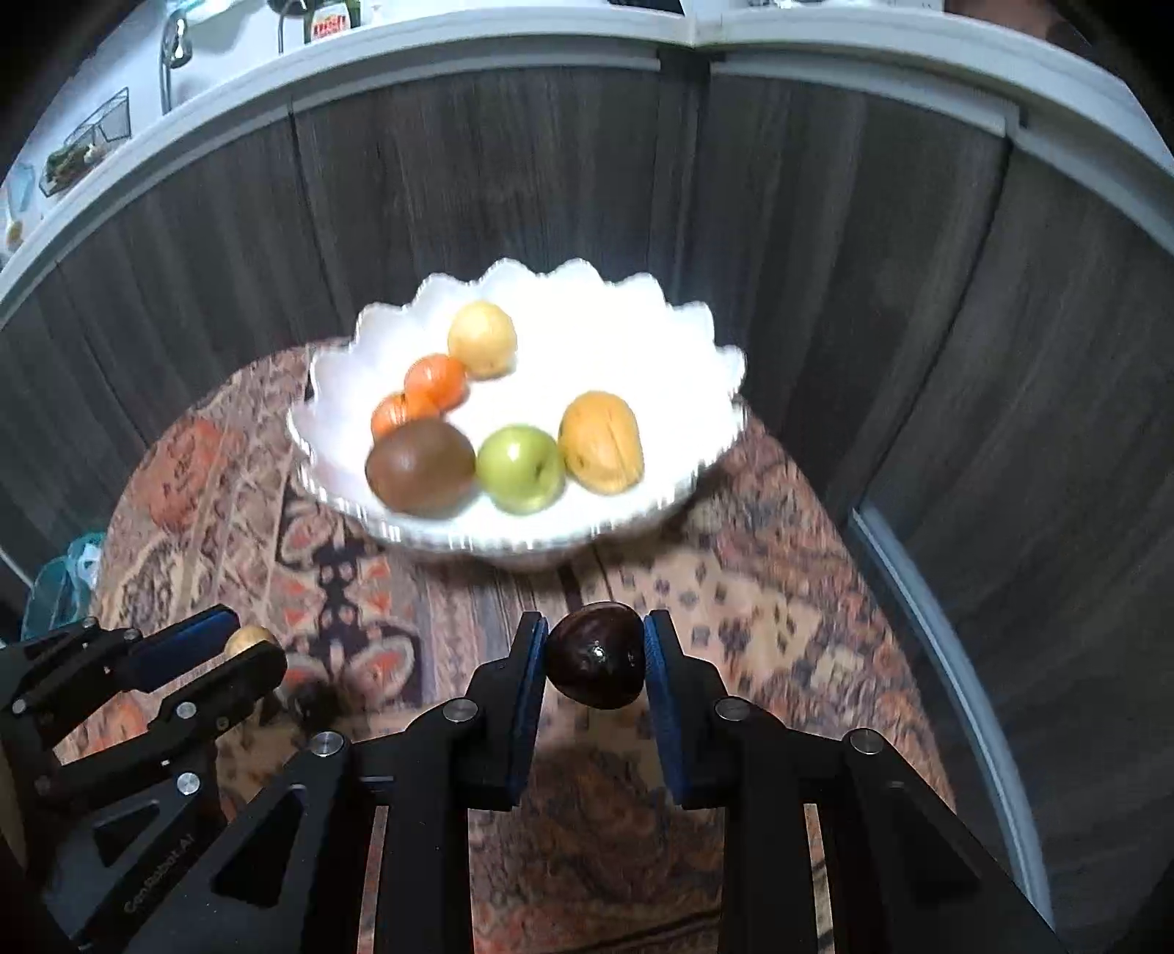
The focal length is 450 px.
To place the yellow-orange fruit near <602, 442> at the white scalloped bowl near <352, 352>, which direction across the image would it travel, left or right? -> left
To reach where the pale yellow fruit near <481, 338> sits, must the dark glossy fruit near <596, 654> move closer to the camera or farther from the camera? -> farther
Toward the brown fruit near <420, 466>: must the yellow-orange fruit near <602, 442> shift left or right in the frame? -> left
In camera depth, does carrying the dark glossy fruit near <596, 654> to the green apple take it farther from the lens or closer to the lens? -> farther
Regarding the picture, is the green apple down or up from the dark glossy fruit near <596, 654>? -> up
